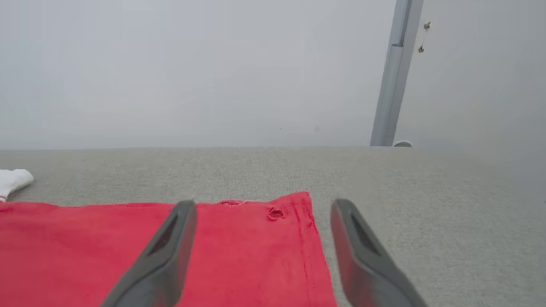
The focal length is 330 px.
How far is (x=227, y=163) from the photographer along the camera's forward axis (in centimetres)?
38.4

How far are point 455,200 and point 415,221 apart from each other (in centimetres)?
6.4

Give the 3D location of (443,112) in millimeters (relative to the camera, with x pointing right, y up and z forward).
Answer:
(329, 79, 657)

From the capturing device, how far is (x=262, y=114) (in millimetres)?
593

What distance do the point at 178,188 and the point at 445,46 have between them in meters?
0.522

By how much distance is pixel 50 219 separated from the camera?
0.279 m

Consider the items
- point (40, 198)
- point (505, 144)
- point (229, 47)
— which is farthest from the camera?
point (505, 144)

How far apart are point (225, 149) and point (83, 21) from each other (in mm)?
318

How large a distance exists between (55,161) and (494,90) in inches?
29.10

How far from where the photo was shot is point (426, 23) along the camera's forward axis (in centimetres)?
56.7

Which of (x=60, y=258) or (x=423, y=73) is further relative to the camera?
(x=423, y=73)

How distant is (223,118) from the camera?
0.591 meters

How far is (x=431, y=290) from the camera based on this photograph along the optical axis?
9.37 inches

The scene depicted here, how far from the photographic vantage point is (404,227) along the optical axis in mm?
293

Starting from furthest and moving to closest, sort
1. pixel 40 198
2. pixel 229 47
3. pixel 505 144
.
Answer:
pixel 505 144 > pixel 229 47 > pixel 40 198

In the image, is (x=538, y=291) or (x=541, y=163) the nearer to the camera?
(x=538, y=291)

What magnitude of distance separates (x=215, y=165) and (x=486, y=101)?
56.1cm

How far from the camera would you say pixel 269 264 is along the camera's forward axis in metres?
0.250

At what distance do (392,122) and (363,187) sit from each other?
1.101 feet

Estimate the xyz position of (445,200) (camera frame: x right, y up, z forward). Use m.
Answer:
(0.169, -0.046, 0.333)

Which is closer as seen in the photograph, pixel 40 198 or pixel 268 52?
pixel 40 198

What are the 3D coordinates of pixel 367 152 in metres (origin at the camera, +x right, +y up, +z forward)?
(0.116, 0.001, 0.418)

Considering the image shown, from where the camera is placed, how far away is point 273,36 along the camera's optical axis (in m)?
0.529
